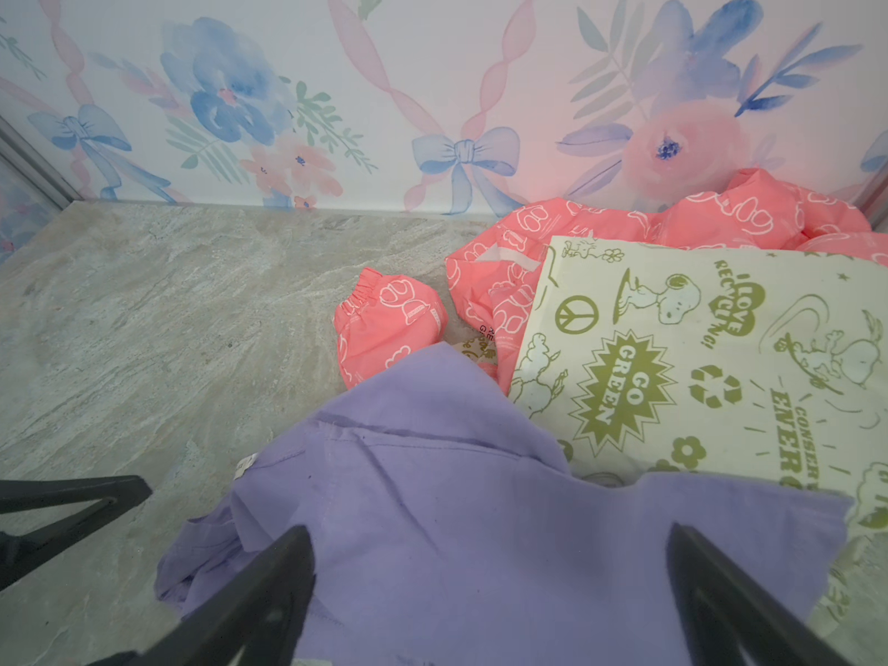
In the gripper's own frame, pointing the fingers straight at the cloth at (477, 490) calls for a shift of 0.7 centimeters to the left and 8.1 centimeters down.
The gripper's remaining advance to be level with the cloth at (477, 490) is 8.9 centimeters.
